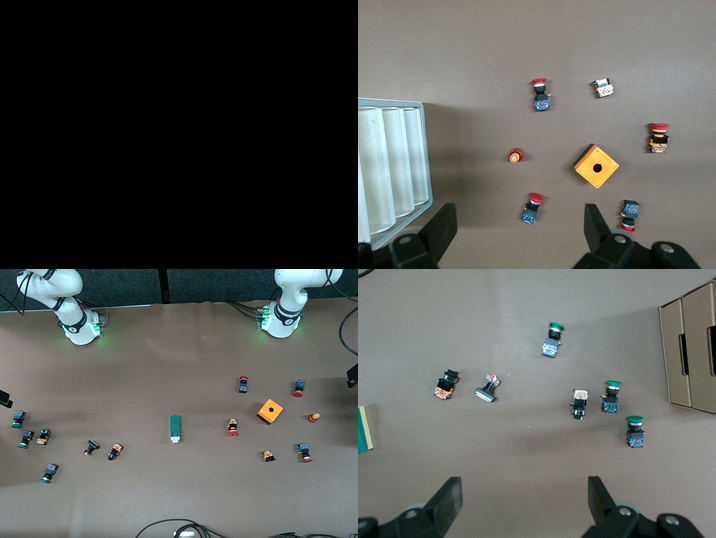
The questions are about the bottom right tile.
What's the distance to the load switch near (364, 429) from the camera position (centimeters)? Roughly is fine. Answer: 58 cm
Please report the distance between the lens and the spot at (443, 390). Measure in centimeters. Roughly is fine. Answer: 55 cm
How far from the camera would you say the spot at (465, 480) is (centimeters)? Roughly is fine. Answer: 61 cm
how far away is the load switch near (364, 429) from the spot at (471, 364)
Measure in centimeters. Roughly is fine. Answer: 34 cm
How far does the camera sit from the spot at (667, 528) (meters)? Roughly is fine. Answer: 0.09 m
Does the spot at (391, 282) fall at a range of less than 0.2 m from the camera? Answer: no
